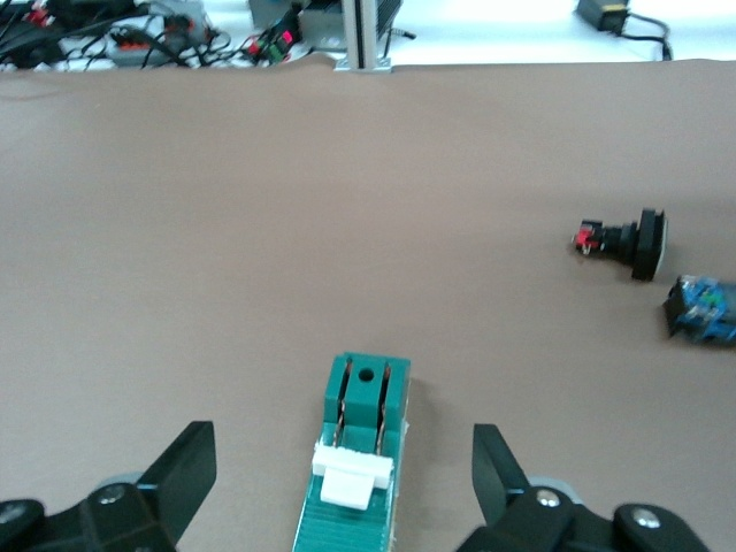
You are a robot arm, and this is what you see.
Could you tell me how far apart the spot at <140, 225> and the spot at <293, 383> really are? (in cm) Just the number. 23.9
From the camera, how far is the spot at <446, 75>? (in cm) Just the number. 61.0
Please tell me the depth of the spot at <315, 234> as seen from the camera. (in cm) Just the number. 39.7
How far from the camera would you say the spot at <293, 383> is? (in cm) Just the number. 29.6
quick check: the spot at <9, 399> or the spot at <154, 472> closer to cam? spot at <154, 472>
camera to the spot at <620, 470> longer than camera to the spot at <140, 225>? No
What distance separates the spot at <446, 75> from the spot at <620, 470>? (in cm) Just the number. 53.4
